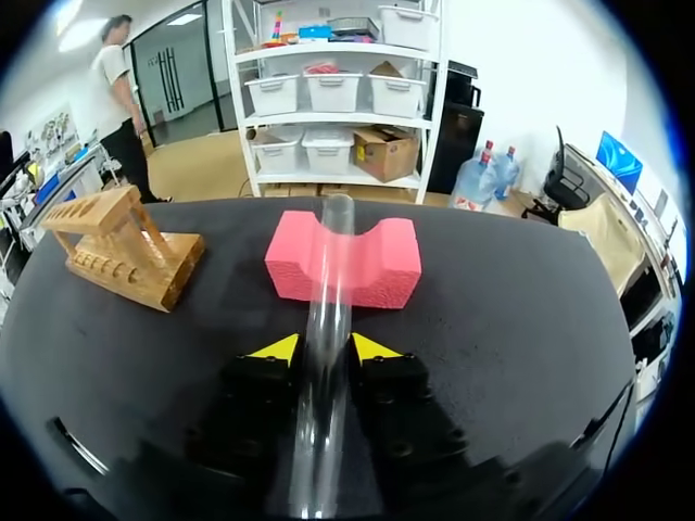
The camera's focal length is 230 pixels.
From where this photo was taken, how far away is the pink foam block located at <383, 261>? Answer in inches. 4.5 in
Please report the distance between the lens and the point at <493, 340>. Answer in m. 0.118 m
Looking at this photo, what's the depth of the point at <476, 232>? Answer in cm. 18.9 cm
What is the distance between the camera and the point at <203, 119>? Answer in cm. 266.0 cm
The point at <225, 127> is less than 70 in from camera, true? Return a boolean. False
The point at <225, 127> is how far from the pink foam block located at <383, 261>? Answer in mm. 3655 mm
